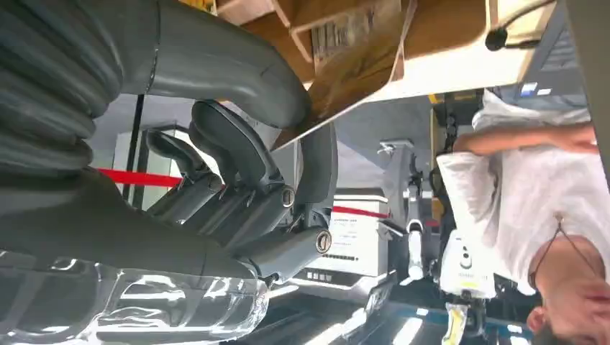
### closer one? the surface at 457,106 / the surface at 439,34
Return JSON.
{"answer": "surface at 439,34"}

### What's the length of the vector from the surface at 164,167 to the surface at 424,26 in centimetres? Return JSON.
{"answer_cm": 319.6}

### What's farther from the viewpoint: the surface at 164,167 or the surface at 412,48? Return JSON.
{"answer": "surface at 164,167"}

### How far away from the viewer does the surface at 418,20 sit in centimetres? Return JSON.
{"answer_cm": 17.0}

